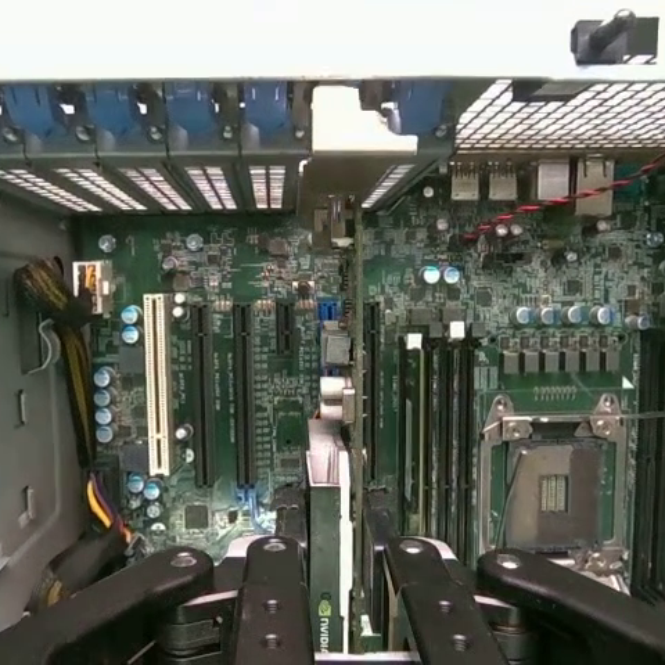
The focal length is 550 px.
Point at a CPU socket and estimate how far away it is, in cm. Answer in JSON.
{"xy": [547, 478], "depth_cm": 27.7}
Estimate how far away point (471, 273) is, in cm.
26.9
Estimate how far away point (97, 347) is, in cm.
26.5
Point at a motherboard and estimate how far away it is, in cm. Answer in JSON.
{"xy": [270, 277], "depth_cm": 26.6}
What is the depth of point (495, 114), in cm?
18.3
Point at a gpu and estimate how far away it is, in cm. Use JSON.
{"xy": [330, 486], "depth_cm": 13.9}
